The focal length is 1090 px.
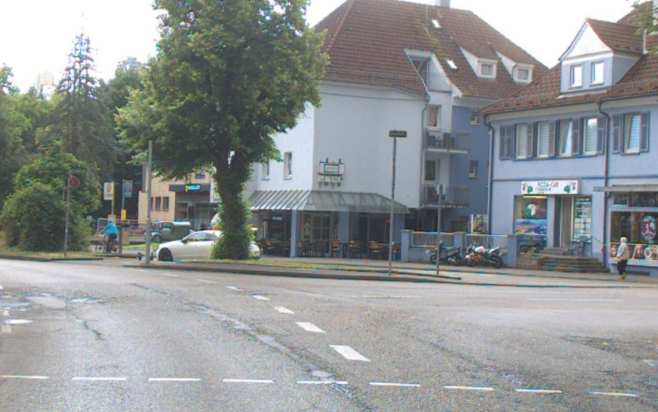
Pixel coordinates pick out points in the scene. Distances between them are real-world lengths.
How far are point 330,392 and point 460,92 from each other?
2030 inches

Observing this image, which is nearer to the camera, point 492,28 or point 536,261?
point 536,261

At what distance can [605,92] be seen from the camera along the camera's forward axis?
48200 millimetres

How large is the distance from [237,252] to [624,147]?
1862 cm

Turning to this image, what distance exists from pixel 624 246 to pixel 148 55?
1971 centimetres

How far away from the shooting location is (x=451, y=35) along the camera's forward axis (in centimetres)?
6481

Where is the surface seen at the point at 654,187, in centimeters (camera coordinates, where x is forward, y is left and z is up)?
(4419, -1310, 70)

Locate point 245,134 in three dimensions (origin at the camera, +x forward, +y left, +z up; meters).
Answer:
(38.84, 3.00, 2.44)

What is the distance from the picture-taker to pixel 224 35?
1302 inches

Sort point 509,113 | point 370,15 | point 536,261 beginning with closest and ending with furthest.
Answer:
1. point 536,261
2. point 509,113
3. point 370,15

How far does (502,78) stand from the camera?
6366cm

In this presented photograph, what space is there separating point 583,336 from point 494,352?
11.1 feet

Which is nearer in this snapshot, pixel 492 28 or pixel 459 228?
pixel 459 228

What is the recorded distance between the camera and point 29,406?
862 cm

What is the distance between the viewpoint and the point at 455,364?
39.8 ft

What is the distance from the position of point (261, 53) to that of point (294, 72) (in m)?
3.54

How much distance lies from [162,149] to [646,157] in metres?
20.6

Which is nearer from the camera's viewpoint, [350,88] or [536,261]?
[536,261]

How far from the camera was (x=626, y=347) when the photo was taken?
15.1 meters

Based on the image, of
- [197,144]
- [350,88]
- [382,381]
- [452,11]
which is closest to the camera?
[382,381]

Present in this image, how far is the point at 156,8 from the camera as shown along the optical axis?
38871 mm

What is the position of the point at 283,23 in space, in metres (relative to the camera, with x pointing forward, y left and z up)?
(34.88, 1.47, 5.54)

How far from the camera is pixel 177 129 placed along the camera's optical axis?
3740 cm
